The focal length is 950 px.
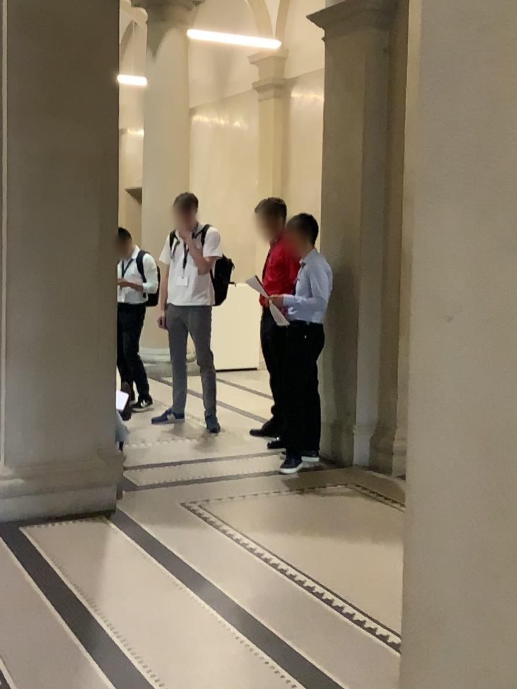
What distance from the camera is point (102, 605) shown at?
4028mm

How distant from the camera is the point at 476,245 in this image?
1.43 meters

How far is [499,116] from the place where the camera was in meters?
1.36

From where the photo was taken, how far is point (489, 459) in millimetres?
1418

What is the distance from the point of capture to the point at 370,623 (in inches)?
152

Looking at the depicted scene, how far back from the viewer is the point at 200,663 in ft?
11.5

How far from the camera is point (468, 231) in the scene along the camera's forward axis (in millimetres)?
1449

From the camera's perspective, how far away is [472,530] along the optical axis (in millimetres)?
1459

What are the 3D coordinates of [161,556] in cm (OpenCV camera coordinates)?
(-47, 102, 466)

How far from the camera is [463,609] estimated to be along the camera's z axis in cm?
148
